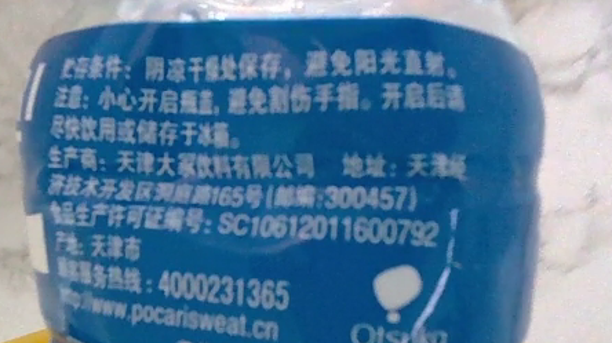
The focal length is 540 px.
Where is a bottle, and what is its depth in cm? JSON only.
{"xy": [283, 127], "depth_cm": 5.8}
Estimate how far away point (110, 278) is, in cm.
6.1
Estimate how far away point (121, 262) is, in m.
0.061
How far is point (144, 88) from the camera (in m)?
0.061
